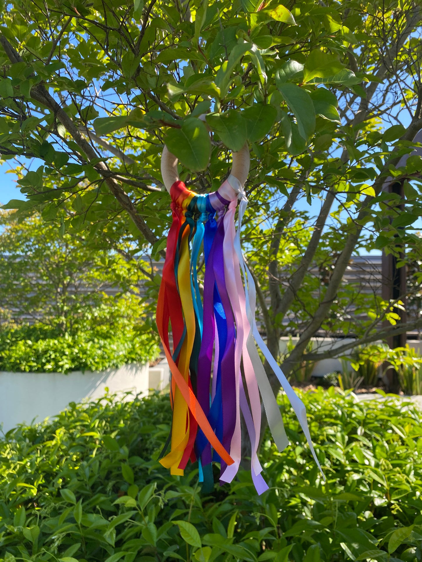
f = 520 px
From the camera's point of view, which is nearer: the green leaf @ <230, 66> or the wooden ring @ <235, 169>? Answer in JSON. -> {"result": "green leaf"}
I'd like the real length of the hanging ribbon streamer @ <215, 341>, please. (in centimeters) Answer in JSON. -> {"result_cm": 32.4}
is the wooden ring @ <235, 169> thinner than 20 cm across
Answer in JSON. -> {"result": true}
